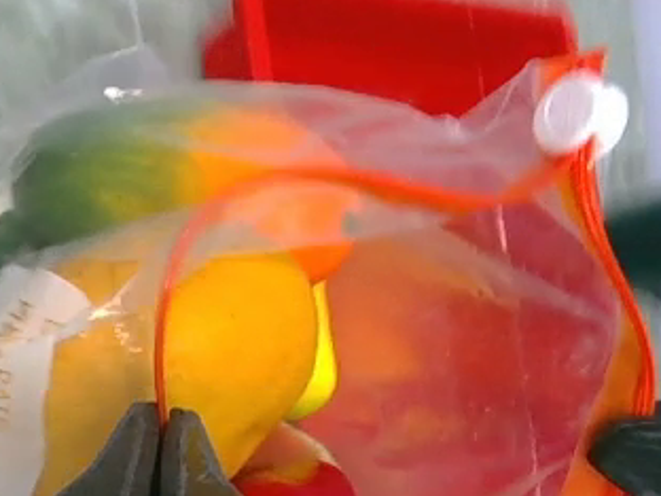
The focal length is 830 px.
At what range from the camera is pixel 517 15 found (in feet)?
2.01

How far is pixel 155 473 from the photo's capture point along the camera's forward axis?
4.24 inches

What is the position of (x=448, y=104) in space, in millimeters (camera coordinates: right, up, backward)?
(86, 107, -661)

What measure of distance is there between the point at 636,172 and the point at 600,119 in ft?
2.23

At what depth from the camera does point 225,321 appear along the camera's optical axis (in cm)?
16.7

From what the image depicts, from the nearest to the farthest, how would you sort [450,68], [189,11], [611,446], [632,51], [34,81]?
1. [611,446]
2. [34,81]
3. [189,11]
4. [450,68]
5. [632,51]

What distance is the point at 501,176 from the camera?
19.5 centimetres

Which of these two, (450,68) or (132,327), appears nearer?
(132,327)

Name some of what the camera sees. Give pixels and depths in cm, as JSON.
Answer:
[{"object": "orange-red zipper", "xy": [426, 198], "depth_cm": 19.0}, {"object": "yellow fruit", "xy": [240, 346], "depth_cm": 16.6}]

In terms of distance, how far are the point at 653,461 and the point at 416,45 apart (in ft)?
1.57

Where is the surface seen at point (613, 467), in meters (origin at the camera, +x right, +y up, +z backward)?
(0.060, -0.047, -0.185)

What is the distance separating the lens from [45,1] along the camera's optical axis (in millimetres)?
464

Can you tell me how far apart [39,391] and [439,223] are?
0.10m

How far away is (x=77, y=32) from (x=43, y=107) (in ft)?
0.17

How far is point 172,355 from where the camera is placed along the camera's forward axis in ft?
0.52

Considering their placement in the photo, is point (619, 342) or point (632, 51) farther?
point (632, 51)

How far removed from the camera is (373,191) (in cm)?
18.8

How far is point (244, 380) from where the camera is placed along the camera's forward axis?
0.17 meters
